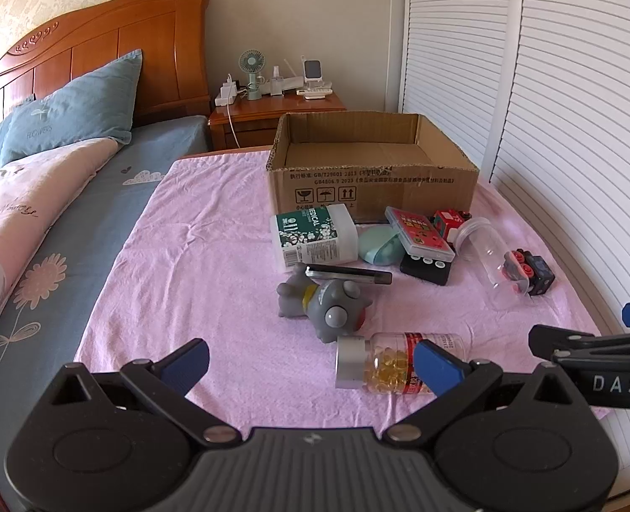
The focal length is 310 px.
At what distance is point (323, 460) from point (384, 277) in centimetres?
24.0

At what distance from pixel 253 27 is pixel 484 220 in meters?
1.253

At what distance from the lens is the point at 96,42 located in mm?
818

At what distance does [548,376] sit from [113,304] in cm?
36.1

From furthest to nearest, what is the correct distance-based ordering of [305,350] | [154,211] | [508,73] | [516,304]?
[508,73] > [154,211] > [516,304] > [305,350]

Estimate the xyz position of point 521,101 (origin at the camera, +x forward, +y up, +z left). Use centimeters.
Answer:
(52.1, 34.8, -45.7)

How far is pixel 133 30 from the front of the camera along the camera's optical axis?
834mm

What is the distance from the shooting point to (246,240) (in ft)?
1.167

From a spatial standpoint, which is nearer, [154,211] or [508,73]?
[154,211]

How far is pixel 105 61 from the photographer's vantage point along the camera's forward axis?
2.845 feet

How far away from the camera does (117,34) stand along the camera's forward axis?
82.5 centimetres

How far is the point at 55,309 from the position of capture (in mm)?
374

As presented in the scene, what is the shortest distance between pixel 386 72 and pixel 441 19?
0.468 metres

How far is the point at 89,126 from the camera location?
77.5cm

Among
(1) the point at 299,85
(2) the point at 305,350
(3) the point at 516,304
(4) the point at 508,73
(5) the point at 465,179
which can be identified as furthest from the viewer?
(1) the point at 299,85

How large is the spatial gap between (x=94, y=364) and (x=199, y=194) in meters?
0.290

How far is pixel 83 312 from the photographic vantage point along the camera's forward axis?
1.219 ft

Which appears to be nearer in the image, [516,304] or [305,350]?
[305,350]

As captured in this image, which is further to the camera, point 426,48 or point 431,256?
point 426,48

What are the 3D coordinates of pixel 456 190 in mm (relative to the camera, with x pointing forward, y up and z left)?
(342, 79, -169)

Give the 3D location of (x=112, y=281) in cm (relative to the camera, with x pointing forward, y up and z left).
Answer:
(31.0, -2.8, 23.5)

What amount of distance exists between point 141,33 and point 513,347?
55.85 inches

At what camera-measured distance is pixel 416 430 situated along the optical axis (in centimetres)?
5.9
